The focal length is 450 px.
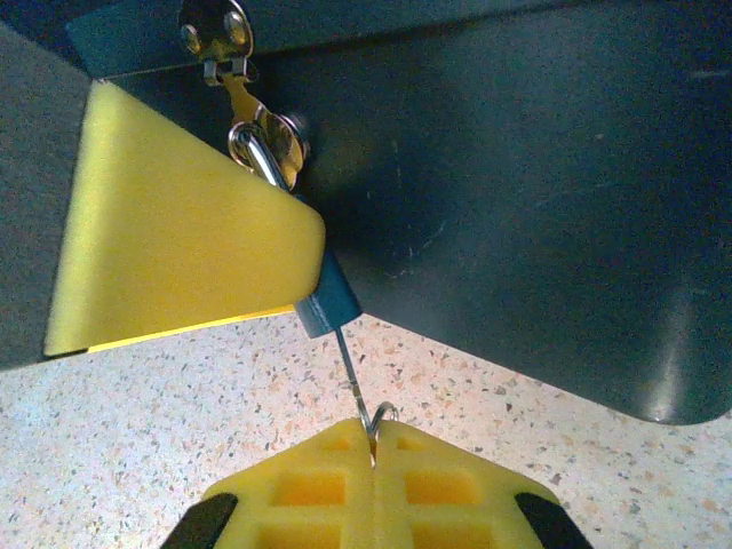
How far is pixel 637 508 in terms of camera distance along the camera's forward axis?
11.6cm

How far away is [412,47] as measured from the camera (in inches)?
2.38

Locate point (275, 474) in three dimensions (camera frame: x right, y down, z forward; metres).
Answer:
(-0.015, 0.031, 0.070)

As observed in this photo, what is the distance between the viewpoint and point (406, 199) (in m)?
0.079

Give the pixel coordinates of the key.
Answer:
[350,370]

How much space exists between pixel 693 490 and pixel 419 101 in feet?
0.391

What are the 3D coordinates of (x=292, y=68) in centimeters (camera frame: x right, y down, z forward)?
(-1.3, -3.7, 7.7)

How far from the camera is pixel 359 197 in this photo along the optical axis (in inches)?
3.40

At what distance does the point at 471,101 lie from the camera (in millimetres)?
60

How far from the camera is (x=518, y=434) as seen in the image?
138mm

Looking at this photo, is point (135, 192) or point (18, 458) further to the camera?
point (18, 458)

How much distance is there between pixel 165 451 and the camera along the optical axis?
0.680 feet

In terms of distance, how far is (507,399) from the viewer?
144 mm

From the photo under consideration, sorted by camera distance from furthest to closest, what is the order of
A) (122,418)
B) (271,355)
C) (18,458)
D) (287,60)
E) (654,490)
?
(18,458) > (122,418) > (271,355) > (654,490) > (287,60)

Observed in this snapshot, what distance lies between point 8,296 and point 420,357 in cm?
13.4

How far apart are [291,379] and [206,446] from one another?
50mm

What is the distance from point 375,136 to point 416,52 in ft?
0.056

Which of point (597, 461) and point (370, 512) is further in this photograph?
point (597, 461)
